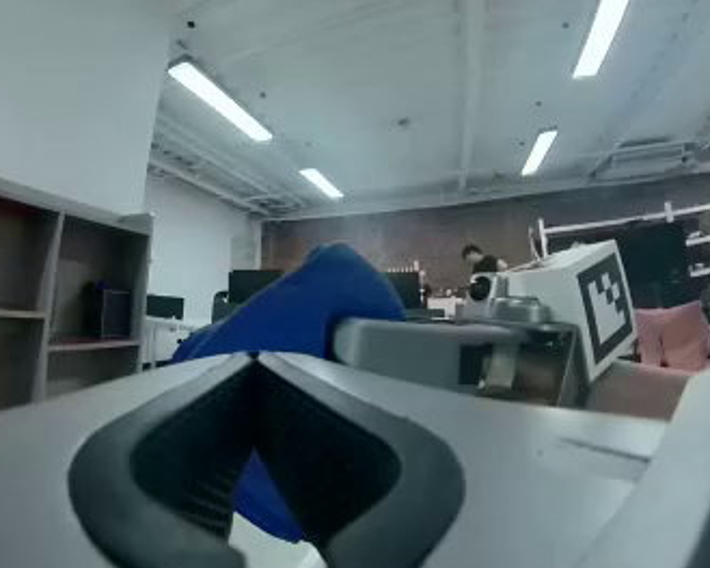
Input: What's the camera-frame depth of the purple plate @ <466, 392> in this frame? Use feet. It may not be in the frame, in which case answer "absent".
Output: absent
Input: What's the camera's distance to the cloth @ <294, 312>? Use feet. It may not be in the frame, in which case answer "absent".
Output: approx. 0.5 ft
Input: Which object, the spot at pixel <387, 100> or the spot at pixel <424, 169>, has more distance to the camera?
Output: the spot at pixel <424, 169>
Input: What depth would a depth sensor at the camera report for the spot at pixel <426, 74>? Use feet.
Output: approx. 8.4 ft
